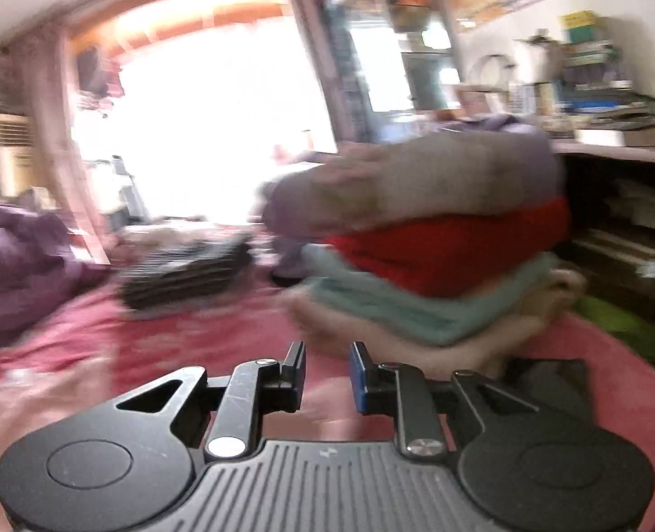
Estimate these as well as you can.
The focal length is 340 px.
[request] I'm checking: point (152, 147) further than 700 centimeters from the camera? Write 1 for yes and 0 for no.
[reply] 0
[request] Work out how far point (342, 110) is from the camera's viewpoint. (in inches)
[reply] about 79.0 inches
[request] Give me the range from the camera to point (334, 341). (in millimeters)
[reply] about 282 millimeters
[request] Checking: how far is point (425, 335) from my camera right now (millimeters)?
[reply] about 207 millimeters
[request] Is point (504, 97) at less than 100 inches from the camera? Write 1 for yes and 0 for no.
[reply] 1
